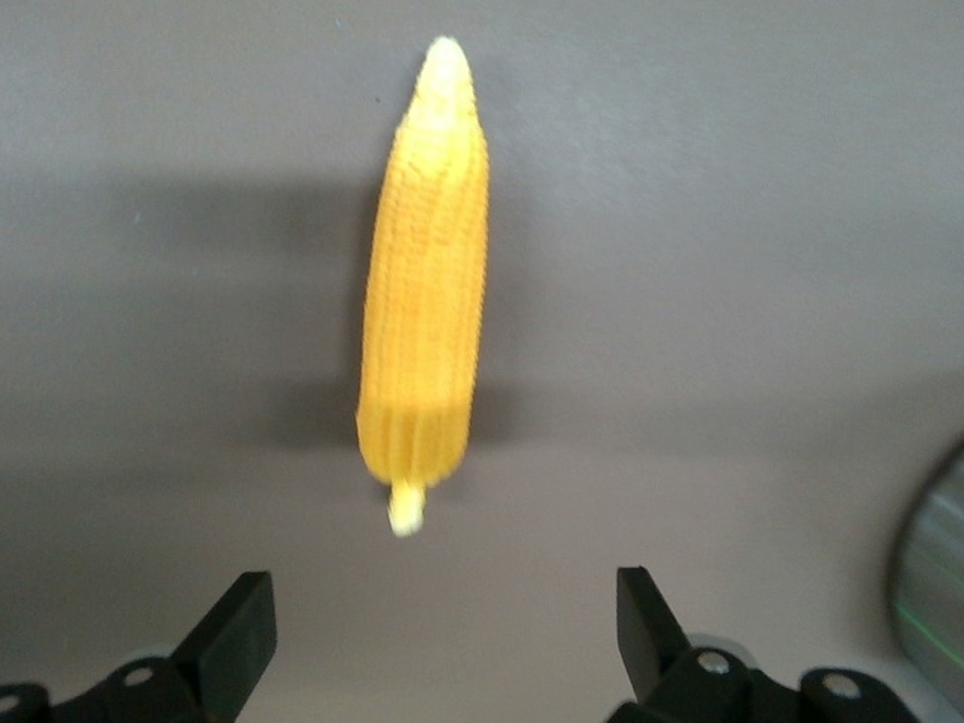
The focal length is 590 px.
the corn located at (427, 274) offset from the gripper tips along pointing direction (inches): 2.9
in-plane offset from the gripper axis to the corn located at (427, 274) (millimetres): left 11 / up 86
